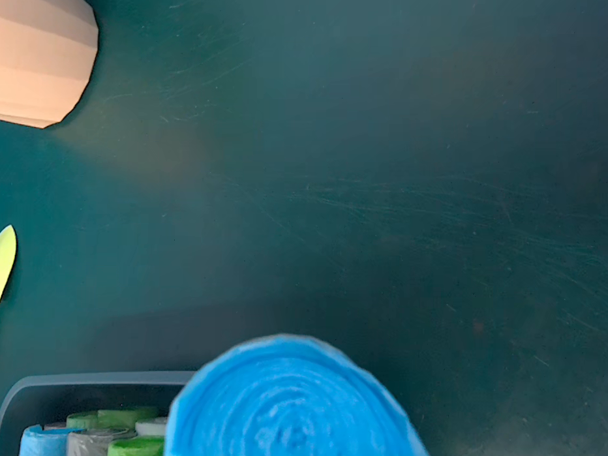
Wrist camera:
Q: 200 mm — is pixel (157,84) closer than that to the camera? Yes or no?
A: no
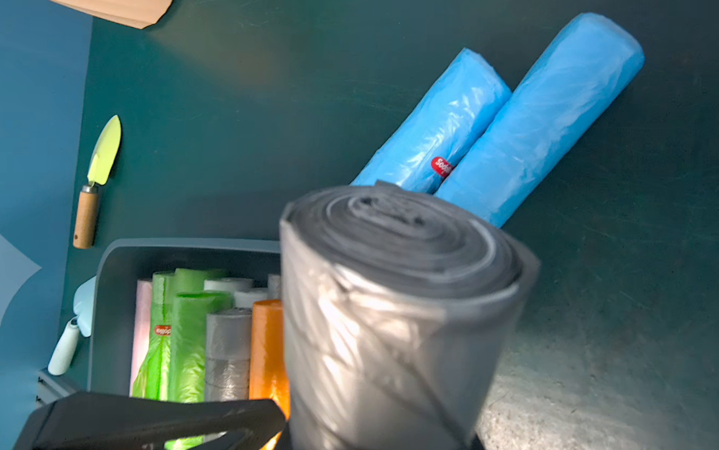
Q: 1000 mm — is pixel (12,393) closer than that to the camera? Yes or no?
A: yes
